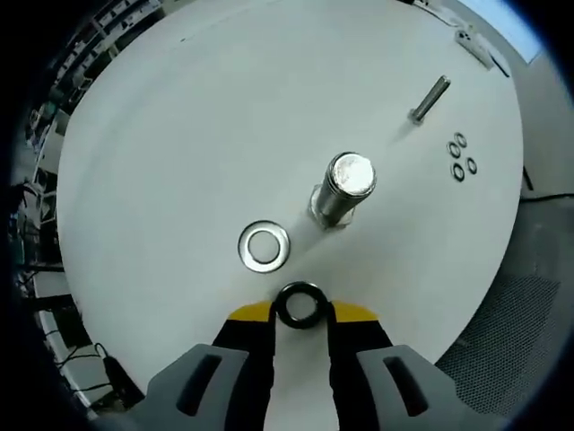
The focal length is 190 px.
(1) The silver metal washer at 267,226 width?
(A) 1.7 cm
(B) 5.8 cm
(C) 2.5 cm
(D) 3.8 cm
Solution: D
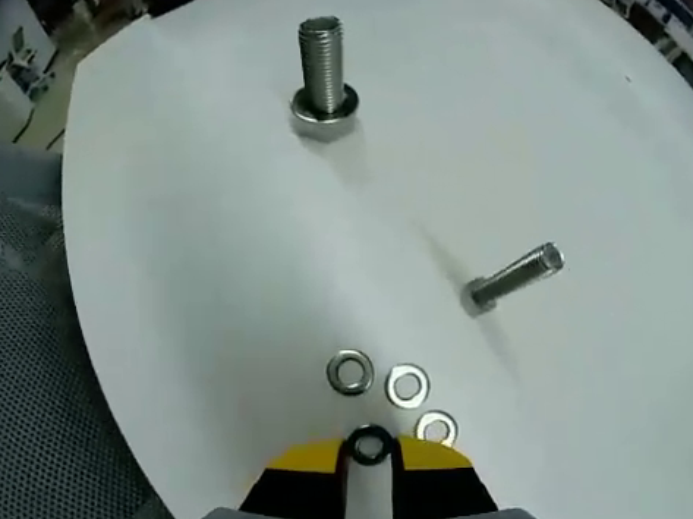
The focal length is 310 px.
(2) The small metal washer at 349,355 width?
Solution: 1.9 cm
